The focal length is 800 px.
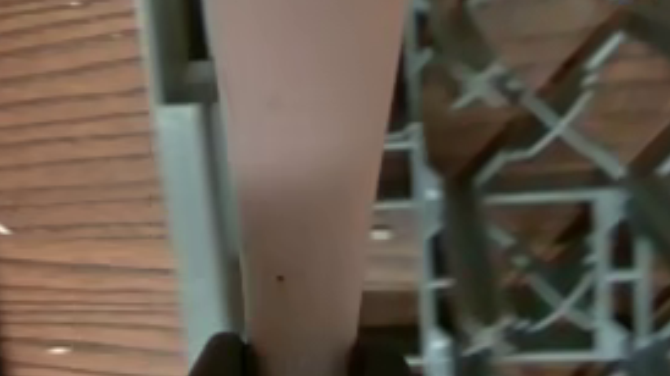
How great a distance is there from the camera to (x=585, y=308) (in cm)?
25.5

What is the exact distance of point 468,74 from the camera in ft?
0.790

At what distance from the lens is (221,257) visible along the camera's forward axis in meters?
0.161

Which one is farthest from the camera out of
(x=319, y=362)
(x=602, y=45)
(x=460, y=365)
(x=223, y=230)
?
(x=460, y=365)

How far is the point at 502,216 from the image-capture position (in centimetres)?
25.2

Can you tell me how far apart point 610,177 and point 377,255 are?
76 mm

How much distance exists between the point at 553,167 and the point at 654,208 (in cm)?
3.2

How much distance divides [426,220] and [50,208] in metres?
0.128

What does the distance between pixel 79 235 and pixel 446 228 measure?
12.4 cm

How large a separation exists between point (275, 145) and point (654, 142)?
0.198m

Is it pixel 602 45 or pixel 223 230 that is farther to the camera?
pixel 602 45

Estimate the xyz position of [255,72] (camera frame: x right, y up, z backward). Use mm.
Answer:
(-7, 10, -69)

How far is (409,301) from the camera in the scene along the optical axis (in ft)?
0.857

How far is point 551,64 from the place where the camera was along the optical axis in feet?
0.782

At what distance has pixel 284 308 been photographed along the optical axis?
0.082 meters

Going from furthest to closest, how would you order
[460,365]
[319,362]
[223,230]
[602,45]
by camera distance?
[460,365]
[602,45]
[223,230]
[319,362]

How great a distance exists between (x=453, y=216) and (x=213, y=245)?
11.0 centimetres

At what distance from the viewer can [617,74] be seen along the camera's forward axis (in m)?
0.237

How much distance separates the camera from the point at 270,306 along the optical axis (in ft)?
0.270

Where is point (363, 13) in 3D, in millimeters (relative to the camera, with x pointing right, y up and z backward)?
(2, 15, -67)

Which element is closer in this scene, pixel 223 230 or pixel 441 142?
pixel 223 230

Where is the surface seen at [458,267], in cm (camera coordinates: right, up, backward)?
(3.8, -2.4, -25.4)
